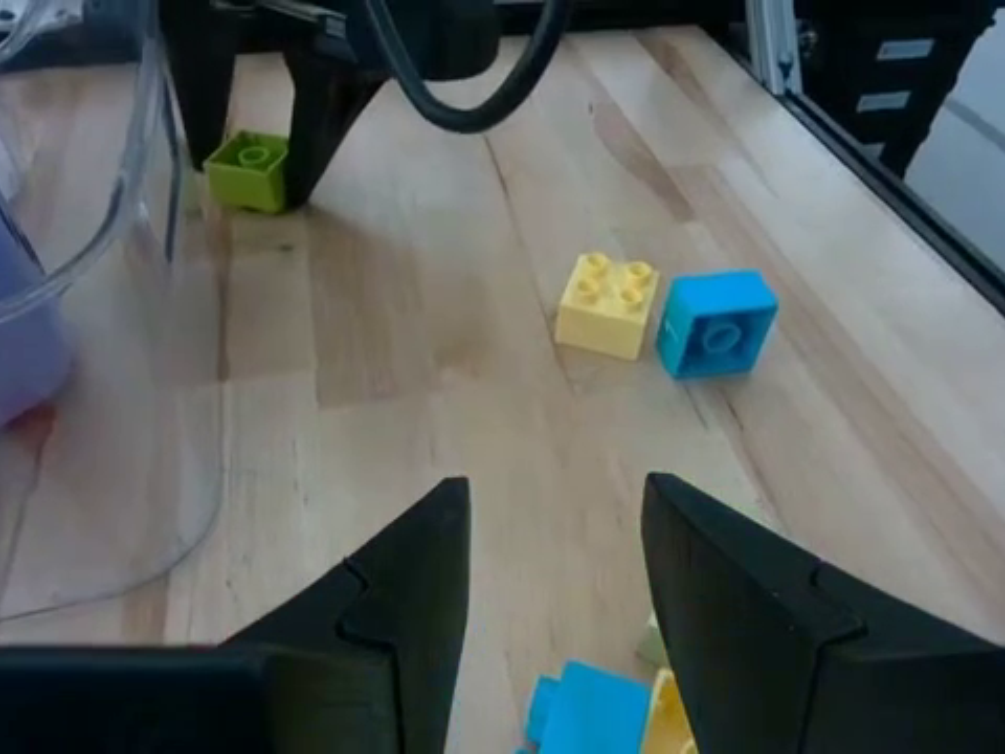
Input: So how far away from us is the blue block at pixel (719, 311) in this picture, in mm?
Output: 224 mm.
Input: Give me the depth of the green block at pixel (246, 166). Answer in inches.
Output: 11.7 in.
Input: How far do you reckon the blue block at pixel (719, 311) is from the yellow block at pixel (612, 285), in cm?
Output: 4.2 cm.
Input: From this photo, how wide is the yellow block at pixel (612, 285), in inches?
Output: 1.2 in.
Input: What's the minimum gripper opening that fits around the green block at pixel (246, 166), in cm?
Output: 3.4 cm.
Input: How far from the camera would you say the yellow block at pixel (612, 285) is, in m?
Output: 0.250 m.
